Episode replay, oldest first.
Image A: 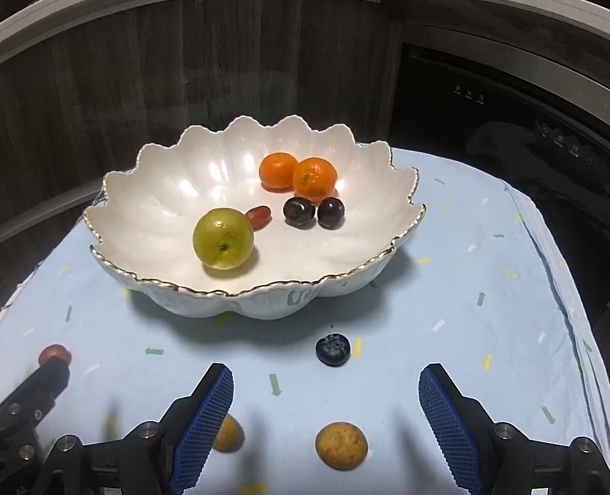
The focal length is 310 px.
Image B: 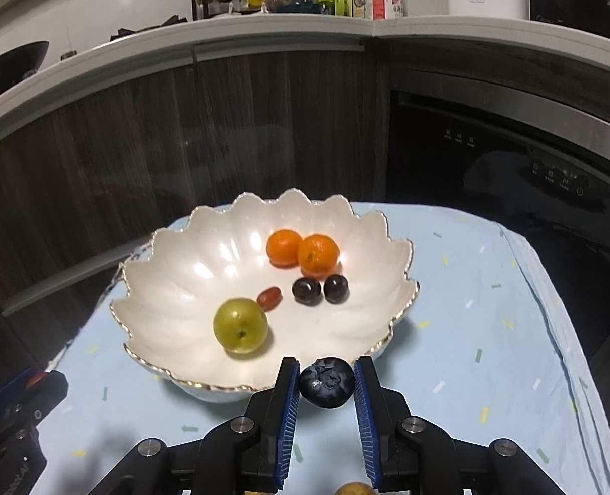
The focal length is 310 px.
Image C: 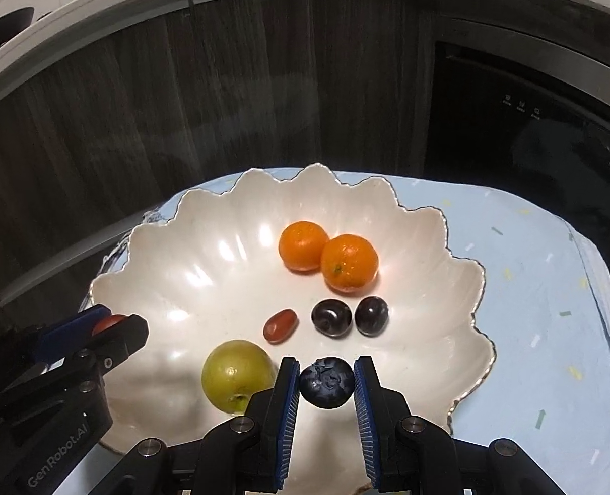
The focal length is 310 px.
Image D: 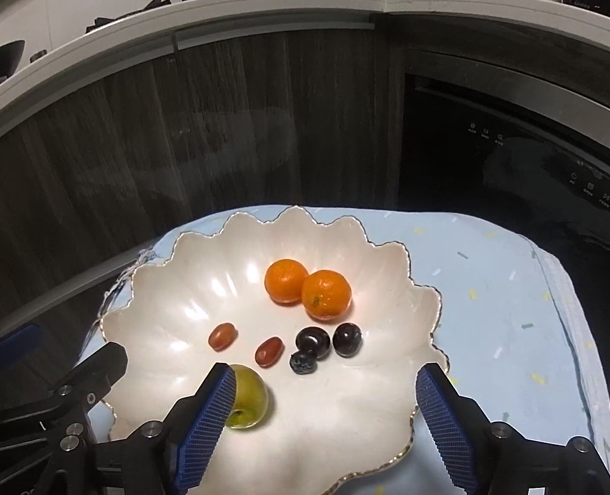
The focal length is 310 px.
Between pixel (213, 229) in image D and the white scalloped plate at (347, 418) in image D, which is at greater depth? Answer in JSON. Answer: {"estimate": "pixel (213, 229) in image D"}
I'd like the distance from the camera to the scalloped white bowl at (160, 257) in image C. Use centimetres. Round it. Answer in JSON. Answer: {"estimate_cm": 26}
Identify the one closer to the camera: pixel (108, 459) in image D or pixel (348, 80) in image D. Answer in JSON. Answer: {"estimate": "pixel (108, 459) in image D"}
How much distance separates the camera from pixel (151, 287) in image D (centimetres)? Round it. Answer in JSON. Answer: {"estimate_cm": 28}
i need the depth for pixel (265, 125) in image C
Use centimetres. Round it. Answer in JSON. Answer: {"estimate_cm": 50}
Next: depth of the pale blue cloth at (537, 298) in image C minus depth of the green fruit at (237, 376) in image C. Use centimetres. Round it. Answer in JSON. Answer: {"estimate_cm": 6}
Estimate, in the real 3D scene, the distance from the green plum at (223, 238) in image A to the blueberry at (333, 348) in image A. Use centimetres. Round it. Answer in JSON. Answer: {"estimate_cm": 11}
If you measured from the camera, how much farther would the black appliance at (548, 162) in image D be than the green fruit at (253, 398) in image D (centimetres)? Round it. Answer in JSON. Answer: {"estimate_cm": 13}
